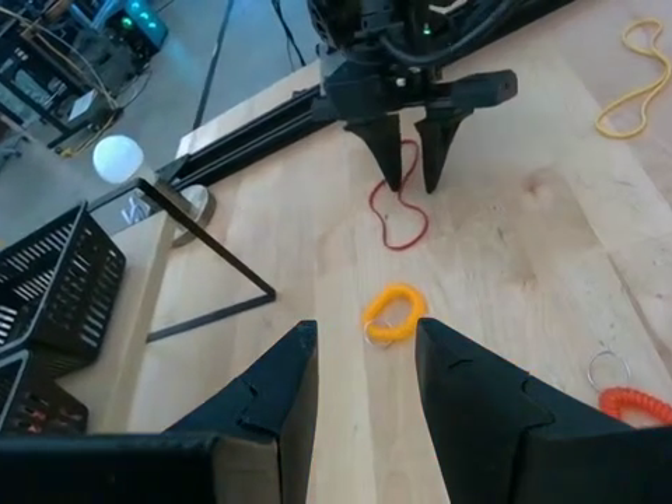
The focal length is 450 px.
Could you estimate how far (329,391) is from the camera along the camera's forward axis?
1.200ft

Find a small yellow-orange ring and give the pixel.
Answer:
[394,311]

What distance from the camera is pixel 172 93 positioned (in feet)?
11.790

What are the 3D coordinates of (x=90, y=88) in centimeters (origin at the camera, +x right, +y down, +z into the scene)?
(-237.2, -157.3, 426.9)

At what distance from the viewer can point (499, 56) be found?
19.42 inches

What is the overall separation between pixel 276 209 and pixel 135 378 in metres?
0.298

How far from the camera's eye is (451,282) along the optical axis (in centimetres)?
36.6

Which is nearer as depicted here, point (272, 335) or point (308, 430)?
point (308, 430)

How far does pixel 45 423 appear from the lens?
227 millimetres

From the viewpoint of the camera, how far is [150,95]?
3.842 metres

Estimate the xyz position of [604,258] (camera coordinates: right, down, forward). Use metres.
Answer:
(0.184, 0.004, 0.316)

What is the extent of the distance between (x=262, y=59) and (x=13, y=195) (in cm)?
306.2

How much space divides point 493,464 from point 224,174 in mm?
621

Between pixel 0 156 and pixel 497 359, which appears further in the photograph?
pixel 0 156

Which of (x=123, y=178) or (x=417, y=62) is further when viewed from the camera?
(x=123, y=178)

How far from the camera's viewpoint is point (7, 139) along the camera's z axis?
16.263 ft

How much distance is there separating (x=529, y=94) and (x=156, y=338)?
1.555ft

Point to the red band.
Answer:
(399, 226)

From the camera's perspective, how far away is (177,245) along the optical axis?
606 mm
